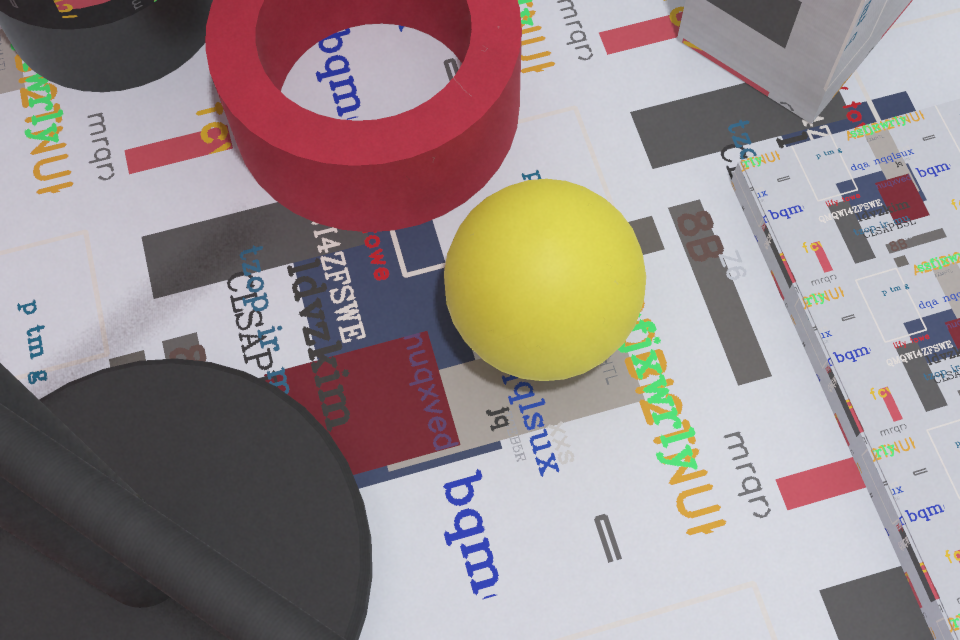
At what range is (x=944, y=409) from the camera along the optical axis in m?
0.40

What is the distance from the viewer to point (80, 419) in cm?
40.6

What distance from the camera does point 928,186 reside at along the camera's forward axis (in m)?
0.43

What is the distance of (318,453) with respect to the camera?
40.0 cm

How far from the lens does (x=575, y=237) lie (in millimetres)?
372

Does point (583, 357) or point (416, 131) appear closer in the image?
point (583, 357)

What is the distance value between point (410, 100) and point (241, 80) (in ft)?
0.25

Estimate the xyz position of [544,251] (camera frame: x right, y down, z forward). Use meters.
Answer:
(0.020, -0.021, 0.370)

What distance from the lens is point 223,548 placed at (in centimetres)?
38.8

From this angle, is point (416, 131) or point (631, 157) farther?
point (631, 157)

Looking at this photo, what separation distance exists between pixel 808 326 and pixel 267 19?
221 millimetres

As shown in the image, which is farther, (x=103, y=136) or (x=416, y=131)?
(x=103, y=136)

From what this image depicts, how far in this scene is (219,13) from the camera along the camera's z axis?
42.9cm

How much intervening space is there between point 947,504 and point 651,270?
0.13 m

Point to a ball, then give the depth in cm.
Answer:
(544, 279), 36.9 cm

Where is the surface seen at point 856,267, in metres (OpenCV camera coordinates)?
(0.131, -0.018, 0.421)

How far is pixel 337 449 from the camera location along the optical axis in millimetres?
403

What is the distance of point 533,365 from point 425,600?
0.09 meters
